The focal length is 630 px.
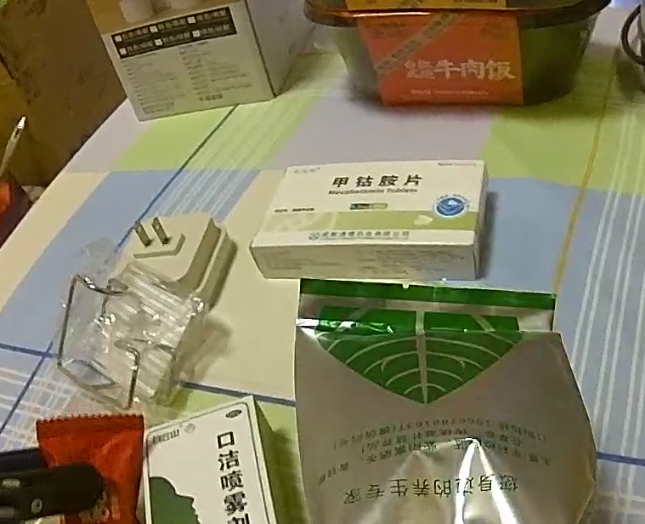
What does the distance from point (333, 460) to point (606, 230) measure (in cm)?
25.8

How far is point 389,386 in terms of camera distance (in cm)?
13.5

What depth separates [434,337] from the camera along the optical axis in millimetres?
150

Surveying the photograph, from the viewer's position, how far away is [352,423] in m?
0.128

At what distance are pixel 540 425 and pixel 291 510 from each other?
15.6cm

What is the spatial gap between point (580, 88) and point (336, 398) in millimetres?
378

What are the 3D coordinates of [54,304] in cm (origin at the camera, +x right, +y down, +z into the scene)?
(-18.1, 2.1, 40.4)

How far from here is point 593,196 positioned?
344mm

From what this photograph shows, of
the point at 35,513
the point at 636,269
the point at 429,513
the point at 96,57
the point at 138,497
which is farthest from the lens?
the point at 96,57

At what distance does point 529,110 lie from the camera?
0.420 meters

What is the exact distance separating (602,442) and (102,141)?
1.571ft

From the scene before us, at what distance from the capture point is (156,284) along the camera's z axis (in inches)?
13.42

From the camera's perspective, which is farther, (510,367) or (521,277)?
(521,277)

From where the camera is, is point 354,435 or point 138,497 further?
point 138,497

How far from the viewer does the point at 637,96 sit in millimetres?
412

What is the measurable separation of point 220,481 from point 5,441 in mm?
173

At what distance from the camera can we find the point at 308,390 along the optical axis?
5.71 inches

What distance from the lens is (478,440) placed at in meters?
0.116

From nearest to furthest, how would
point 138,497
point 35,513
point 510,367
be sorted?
point 510,367, point 35,513, point 138,497

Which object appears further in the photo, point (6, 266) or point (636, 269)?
point (6, 266)

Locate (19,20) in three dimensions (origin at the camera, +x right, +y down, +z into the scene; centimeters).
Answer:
(-55.7, -45.7, 101.1)

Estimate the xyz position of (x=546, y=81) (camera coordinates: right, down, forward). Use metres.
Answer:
(0.146, -0.128, 0.406)

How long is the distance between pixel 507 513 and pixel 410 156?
32.8cm
